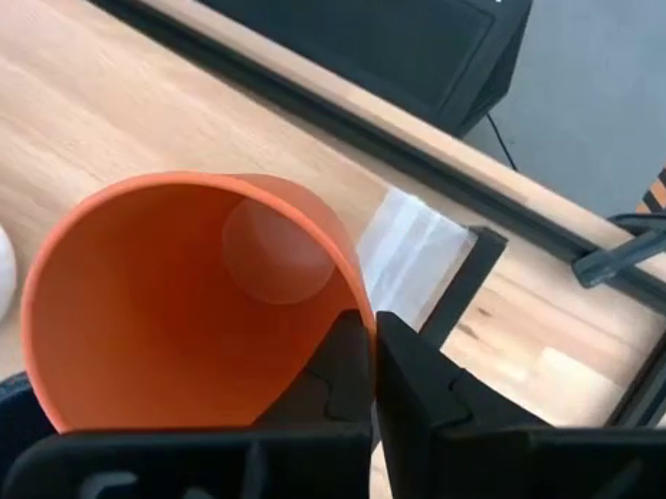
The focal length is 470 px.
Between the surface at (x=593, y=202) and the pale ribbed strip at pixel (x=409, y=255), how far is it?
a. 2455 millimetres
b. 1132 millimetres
b.
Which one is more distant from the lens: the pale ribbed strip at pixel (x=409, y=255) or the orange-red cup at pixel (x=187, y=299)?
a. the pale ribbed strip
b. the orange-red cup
a.
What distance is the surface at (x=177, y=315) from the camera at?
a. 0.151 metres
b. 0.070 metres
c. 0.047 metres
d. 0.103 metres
a.
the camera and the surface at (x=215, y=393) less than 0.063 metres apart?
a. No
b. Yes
a.
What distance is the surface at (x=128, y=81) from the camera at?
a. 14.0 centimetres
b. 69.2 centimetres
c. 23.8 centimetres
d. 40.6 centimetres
c.
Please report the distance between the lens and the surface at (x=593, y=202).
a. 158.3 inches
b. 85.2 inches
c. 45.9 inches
c.
